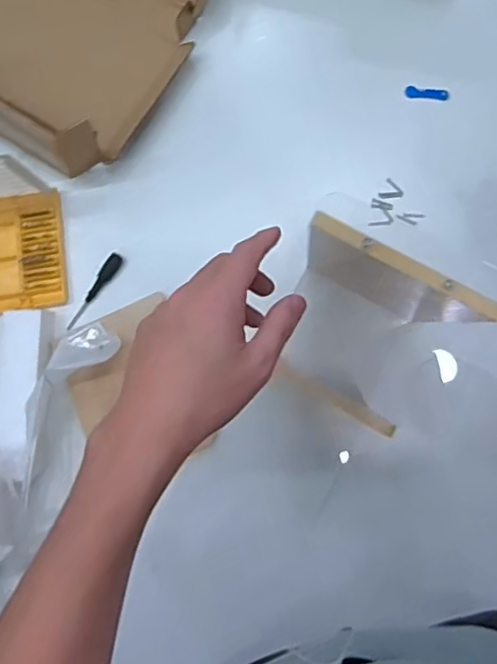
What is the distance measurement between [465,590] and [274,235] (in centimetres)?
53.9

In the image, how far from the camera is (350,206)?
0.77 metres

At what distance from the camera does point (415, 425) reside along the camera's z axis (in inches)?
29.99

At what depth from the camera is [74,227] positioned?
787mm

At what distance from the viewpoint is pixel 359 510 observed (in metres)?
0.76

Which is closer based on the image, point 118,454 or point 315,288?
point 118,454

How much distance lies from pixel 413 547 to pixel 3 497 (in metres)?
0.49

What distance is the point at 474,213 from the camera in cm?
74.8

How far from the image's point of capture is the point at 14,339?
738mm

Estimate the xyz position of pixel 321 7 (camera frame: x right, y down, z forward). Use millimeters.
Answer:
(104, -465, 751)

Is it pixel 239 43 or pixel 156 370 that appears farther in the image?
pixel 239 43

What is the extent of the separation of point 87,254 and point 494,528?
0.62 metres

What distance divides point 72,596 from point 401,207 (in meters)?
0.59

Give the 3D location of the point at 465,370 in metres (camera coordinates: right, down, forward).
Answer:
(0.281, 0.045, 0.758)

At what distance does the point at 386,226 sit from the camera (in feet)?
2.47

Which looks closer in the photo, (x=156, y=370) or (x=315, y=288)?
(x=156, y=370)

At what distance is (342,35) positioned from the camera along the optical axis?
0.75 m

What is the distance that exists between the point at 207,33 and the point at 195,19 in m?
0.03

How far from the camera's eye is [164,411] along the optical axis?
0.36 m

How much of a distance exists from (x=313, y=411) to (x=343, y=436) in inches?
1.92

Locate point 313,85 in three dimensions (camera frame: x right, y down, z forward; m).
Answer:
(0.093, -0.353, 0.770)
